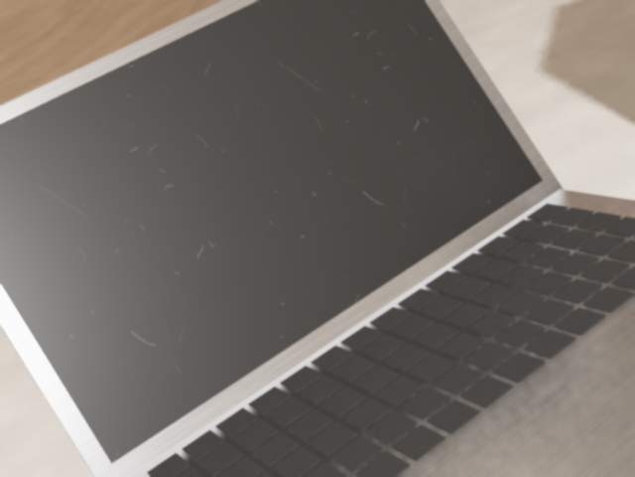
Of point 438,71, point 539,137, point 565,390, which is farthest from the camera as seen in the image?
point 539,137

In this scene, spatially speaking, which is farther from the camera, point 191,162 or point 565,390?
point 191,162

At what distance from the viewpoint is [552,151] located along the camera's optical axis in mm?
655

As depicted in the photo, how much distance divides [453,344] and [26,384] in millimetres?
303

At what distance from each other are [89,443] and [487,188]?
0.254m

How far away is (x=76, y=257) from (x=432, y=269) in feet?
0.608

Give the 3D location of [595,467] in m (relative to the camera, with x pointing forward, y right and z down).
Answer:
(0.348, 0.098, 0.080)

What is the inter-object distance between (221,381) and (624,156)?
0.292m

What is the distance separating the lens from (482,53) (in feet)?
3.062

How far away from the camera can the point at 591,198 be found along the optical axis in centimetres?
54.2

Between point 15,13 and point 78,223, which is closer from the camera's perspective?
point 78,223

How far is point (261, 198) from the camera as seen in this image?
1.672 feet

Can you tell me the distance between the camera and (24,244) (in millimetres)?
467

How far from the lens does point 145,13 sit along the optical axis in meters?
1.067

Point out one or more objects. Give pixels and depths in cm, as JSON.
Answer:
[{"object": "laptop", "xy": [312, 257], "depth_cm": 51.0}]

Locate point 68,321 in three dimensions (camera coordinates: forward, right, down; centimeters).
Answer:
(46.5, -11.7, 3.9)

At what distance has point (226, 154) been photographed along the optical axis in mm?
510

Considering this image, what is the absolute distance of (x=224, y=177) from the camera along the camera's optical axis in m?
0.506
